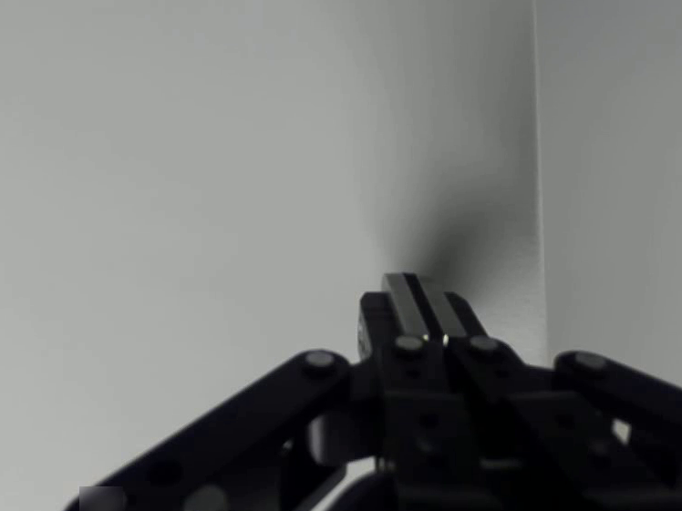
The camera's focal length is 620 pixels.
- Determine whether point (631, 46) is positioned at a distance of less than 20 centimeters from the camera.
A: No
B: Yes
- A
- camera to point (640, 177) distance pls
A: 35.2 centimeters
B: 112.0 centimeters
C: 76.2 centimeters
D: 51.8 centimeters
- A
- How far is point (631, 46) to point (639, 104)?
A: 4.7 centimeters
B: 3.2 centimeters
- B
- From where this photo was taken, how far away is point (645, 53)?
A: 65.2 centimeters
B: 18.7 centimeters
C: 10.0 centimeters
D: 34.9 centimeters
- D
